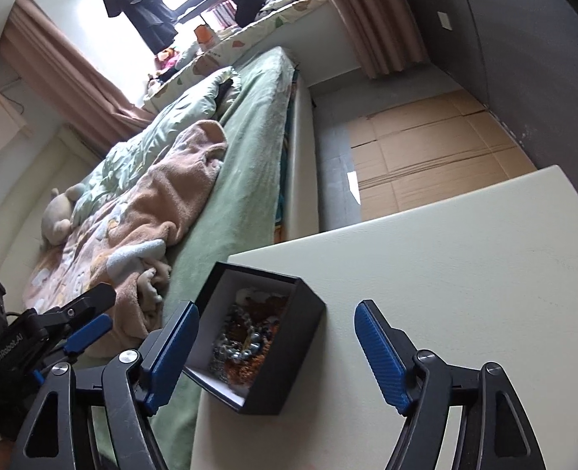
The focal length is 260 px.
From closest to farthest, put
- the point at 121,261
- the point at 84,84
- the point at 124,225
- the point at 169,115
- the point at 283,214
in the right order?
the point at 121,261 < the point at 124,225 < the point at 283,214 < the point at 169,115 < the point at 84,84

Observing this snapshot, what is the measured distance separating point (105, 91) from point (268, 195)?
73.32 inches

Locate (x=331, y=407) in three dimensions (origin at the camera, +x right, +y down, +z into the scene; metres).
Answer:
(0.036, 0.140, 0.175)

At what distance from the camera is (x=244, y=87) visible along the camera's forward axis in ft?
2.744

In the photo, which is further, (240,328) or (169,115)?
(169,115)

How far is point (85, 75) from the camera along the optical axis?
3.904ft

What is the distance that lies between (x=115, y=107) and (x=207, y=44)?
84.0 cm

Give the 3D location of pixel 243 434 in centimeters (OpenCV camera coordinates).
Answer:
(-4.0, 18.8, 18.7)

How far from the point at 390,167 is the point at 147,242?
0.848m

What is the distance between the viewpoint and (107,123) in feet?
5.028

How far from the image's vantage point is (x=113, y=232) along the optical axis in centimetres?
43.2

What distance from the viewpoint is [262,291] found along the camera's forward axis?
0.250 meters

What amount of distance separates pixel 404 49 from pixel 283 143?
1105 millimetres

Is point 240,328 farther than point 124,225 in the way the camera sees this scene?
No

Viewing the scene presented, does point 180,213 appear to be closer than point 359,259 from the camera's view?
No

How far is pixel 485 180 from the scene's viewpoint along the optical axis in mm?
649

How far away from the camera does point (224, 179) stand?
489 mm

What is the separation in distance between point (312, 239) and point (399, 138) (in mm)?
892

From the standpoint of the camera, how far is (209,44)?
131.7 centimetres

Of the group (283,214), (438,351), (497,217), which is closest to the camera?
(438,351)

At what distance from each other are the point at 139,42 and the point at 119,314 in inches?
102.78

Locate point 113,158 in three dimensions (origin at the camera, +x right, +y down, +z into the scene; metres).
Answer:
(-0.859, -0.384, 1.022)

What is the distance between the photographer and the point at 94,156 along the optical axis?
5.829 ft
